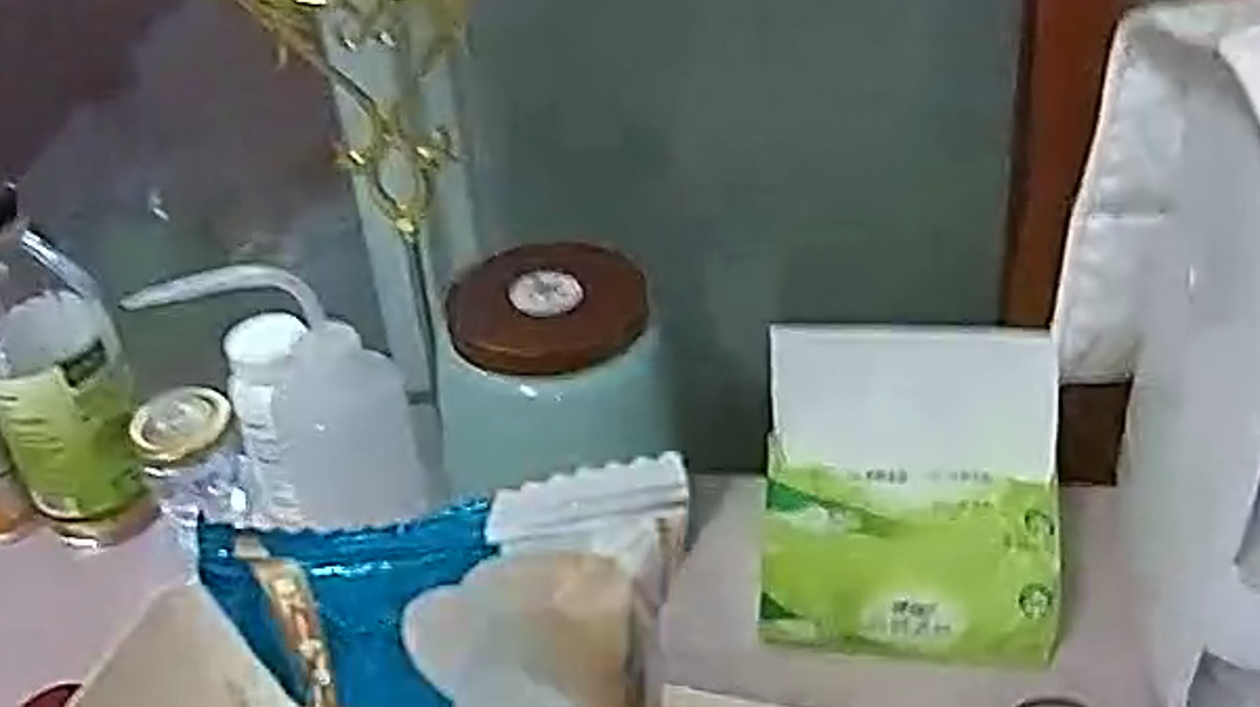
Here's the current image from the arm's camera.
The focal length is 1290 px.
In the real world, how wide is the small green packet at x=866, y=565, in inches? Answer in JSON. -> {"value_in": 2.9}
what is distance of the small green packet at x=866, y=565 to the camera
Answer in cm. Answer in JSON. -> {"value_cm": 50.3}
